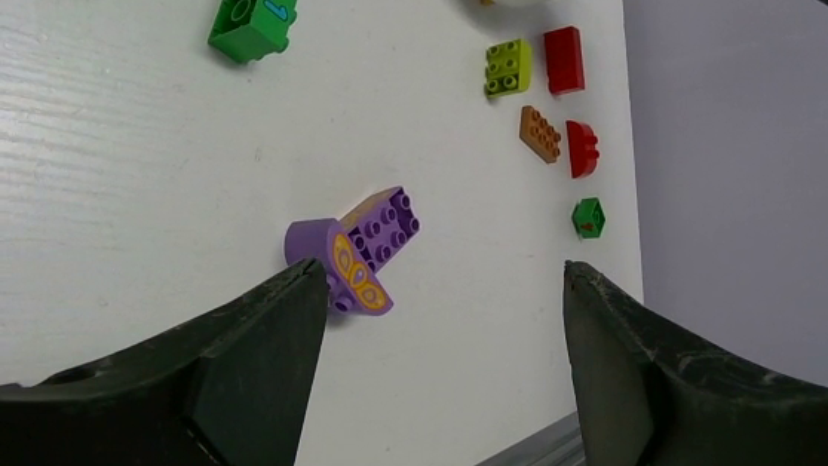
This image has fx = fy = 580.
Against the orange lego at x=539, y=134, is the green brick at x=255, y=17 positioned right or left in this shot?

Left

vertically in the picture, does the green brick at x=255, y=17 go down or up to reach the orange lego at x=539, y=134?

Down

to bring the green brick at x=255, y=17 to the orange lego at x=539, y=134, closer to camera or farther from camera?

Farther

